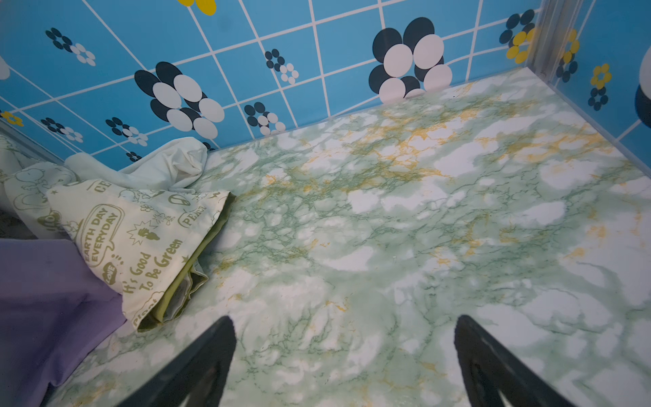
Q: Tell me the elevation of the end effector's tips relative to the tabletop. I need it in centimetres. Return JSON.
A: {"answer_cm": 15.4}
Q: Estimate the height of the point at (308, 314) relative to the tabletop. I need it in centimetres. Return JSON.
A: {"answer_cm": 0.0}
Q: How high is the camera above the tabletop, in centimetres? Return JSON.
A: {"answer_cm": 25.4}
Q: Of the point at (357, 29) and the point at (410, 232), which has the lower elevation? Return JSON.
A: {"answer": "point at (410, 232)"}
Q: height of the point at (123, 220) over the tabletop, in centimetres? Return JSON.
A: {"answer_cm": 10.1}
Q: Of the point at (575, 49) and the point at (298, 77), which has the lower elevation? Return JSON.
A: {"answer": "point at (575, 49)"}
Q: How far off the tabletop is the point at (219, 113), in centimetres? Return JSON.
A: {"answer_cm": 5.9}
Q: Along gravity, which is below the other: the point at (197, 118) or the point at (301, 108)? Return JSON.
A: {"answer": "point at (301, 108)"}
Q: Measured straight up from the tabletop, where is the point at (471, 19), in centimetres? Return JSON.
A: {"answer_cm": 8.0}
